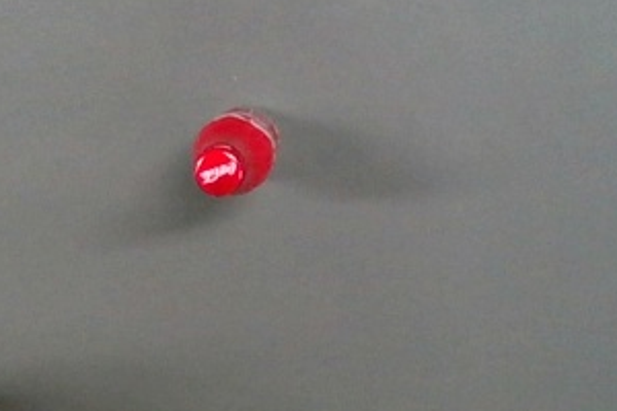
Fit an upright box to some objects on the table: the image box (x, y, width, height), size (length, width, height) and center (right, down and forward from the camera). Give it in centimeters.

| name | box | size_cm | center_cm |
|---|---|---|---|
| red bottle | [191, 109, 87, 88] | [4.7, 4.5, 15.3] | [-4.7, -3.9, 52.7] |

